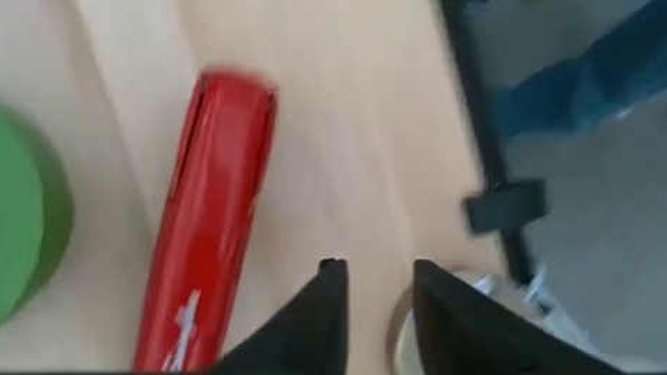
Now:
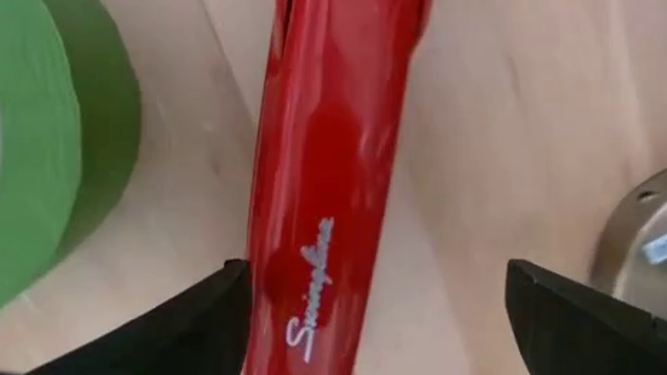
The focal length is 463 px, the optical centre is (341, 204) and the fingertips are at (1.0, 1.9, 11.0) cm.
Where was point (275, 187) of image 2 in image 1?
[164, 278]
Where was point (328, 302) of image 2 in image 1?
[193, 343]
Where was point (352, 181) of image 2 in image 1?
[212, 272]
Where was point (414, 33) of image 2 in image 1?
[254, 185]
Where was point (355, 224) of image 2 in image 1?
[215, 295]
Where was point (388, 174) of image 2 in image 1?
[239, 265]
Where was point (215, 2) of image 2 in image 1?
[136, 154]
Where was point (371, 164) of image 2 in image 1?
[226, 261]
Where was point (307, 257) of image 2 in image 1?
[181, 314]
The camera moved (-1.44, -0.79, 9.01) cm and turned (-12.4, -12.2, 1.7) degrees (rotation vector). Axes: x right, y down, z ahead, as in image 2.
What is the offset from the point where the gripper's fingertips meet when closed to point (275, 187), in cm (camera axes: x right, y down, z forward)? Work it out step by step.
Match in image 1: (164, 278)
Lens distortion: small
Without the rotation = (164, 278) rotated by (12.4, 12.2, -1.7) degrees = (272, 179)
Disparity in y = 179 − 187 = -8 px, too small to triangulate
Depth by eye ≈ 11.3 cm
Right of the camera = (x − centre x) × depth / focal length = (275 − 341) × 11.3 / 463 = -1.6 cm
Down from the camera = (y − centre y) × depth / focal length = (187 − 204) × 11.3 / 463 = -0.4 cm
From the fingertips = (right, down, depth) − fingertips = (-1.6, -0.4, 11.3) − (1.0, 1.9, 11.0) = (-2.6, -2.3, 0.3) cm
Would the fingertips close on that exact spot? no
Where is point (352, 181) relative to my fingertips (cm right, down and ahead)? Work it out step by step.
Match in image 1: (212, 272)
Lens distortion: small
Without the rotation = (212, 272) rotated by (12.4, 12.2, -1.7) degrees = (315, 173)
Disparity in x = 315 − 352 = -37 px
Pixels from centre = 315 − 341 = -26 px
Depth = (focal length × move right − pixels from centre × move ahead) / disparity = (463 × (-1.44) − (-26) × 9.01) / (-37) = (-666.72 − (-234.26)) / (-37) = -432.46 / (-37) = 11.7 cm
Right of the camera = (x − centre x) × depth / focal length = (352 − 341) × 11.7 / 463 = 0.3 cm
Down from the camera = (y − centre y) × depth / focal length = (181 − 204) × 11.7 / 463 = -0.6 cm
From the fingertips = (right, down, depth) − fingertips = (0.3, -0.6, 11.7) − (1.0, 1.9, 11.0) = (-0.7, -2.5, 0.7) cm
Would the fingertips close on that exact spot? no
